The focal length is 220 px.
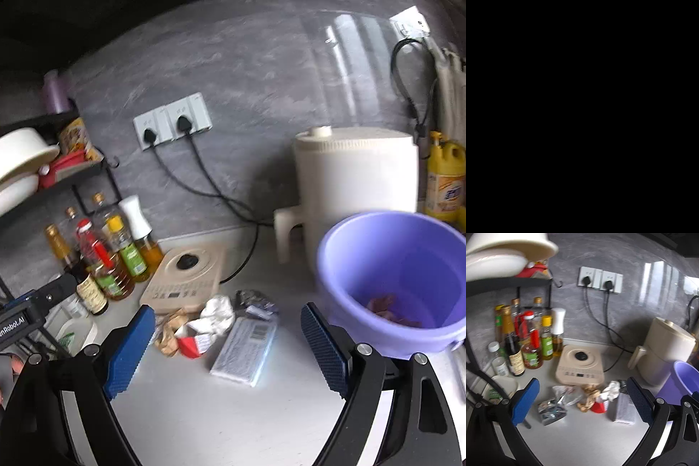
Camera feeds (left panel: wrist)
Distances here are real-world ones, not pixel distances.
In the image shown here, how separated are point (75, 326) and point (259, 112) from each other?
0.66 m

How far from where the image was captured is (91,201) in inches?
22.03

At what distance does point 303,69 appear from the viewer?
1.180ft

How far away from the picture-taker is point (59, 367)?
55 mm

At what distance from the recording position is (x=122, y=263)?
499 millimetres

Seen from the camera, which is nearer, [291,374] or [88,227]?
[291,374]

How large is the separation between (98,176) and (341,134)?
23.16 inches

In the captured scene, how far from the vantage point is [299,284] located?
39.7 centimetres

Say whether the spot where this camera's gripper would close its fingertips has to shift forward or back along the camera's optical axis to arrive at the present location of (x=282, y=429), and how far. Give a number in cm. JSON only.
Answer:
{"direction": "forward", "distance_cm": 5.3}

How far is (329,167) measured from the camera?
10.11 inches

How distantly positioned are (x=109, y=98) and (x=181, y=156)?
0.26 meters

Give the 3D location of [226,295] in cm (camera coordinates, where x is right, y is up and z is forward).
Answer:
(-1.2, -12.3, 42.2)

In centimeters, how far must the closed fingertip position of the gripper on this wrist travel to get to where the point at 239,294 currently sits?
24.1

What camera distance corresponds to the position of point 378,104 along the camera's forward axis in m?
0.36

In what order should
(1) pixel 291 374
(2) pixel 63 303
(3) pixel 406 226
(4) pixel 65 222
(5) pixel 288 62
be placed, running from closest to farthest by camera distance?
(3) pixel 406 226, (1) pixel 291 374, (5) pixel 288 62, (2) pixel 63 303, (4) pixel 65 222

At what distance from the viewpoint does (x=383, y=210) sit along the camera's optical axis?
0.26 metres

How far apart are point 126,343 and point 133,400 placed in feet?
0.97

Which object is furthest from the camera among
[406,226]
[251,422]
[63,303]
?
[63,303]

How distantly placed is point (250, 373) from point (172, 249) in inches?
16.34

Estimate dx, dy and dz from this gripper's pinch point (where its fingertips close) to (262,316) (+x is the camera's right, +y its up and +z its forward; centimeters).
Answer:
(4.7, -8.0, 18.5)

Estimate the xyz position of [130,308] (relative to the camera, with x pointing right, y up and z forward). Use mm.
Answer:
(-237, -173, 450)

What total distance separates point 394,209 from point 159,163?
19.44 inches

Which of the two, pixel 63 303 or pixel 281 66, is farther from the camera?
pixel 63 303

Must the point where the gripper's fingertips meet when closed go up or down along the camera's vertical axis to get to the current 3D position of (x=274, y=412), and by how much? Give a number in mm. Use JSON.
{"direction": "down", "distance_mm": 178}

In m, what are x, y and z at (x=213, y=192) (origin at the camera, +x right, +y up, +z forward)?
(-0.047, 0.097, 0.525)

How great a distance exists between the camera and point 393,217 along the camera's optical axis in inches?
9.11

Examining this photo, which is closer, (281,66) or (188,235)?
(281,66)
